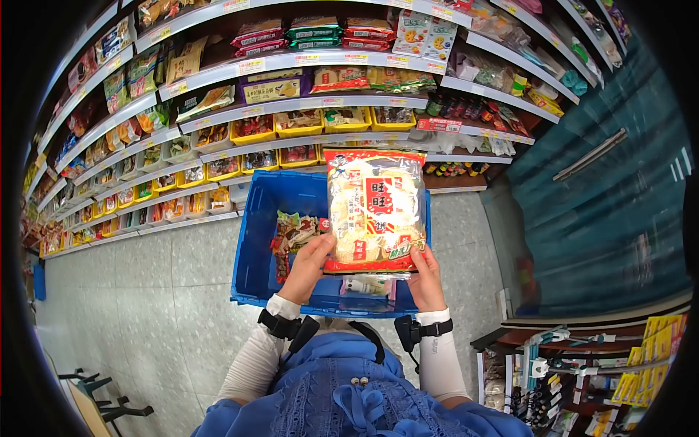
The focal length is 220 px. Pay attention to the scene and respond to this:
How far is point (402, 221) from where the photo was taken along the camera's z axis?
37.3 cm

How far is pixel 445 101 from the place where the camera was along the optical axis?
76.6cm

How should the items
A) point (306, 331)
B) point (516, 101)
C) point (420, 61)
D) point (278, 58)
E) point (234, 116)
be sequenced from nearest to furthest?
point (306, 331)
point (278, 58)
point (420, 61)
point (234, 116)
point (516, 101)

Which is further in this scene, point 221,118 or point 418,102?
point 418,102

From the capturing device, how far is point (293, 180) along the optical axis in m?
0.689

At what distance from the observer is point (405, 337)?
368 mm

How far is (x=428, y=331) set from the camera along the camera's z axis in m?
0.359

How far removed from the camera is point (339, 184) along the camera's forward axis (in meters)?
0.378

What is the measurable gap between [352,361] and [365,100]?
28.73 inches

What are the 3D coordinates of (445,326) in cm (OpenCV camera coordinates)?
(15.5, 18.3, 35.4)

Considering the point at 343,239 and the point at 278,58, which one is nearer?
the point at 343,239

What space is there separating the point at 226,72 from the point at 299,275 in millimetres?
552

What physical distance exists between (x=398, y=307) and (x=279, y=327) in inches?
23.95

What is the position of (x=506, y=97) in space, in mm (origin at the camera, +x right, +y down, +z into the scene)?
(586, -512, 636)

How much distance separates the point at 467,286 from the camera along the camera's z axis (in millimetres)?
1393

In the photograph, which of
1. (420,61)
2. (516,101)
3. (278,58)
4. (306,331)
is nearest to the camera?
(306,331)

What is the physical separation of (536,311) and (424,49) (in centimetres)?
168.5

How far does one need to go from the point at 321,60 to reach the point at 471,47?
67.4 centimetres

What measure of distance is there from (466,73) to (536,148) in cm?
87.4

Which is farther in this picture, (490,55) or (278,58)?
(490,55)

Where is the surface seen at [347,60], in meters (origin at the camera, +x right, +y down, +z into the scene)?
(-0.032, -0.447, 0.484)

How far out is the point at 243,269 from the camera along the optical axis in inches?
23.39

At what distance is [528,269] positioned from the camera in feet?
4.974
